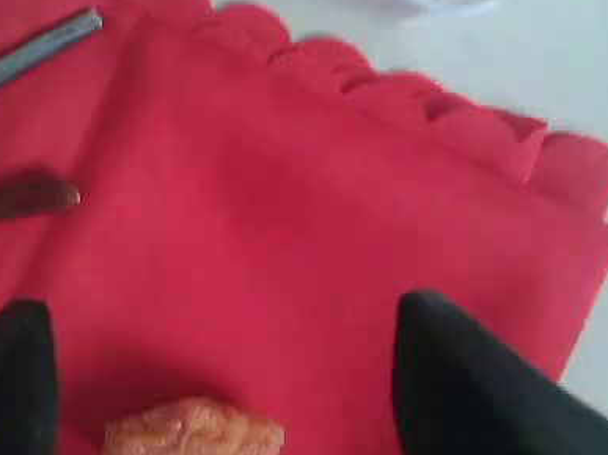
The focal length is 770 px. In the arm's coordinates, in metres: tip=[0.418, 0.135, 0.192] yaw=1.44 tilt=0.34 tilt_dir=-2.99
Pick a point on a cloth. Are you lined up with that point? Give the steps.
Cloth: pixel (266, 200)
Where the gripper would land: (256, 204)
Error right in the picture: about 0.004 m
Error up in the picture: about 0.002 m
Picture right, in the arm's axes = (cos(yaw), sin(yaw)) = (cos(1.44), sin(1.44)) = (0.130, 0.991)
Picture up, in the arm's axes = (-sin(yaw), cos(yaw)) = (-0.991, 0.130)
Move = error right * picture right + error up * picture up = 0.004 * (0.130, 0.991) + 0.002 * (-0.991, 0.130) = (-0.001, 0.004) m
New position = tip + move = (0.418, 0.135) + (-0.001, 0.004) = (0.417, 0.139) m
Distance to move = sqrt((-0.001)^2 + 0.004^2) = 0.004 m
Lined up (within 0.02 m)? 0.004 < 0.02, so yes
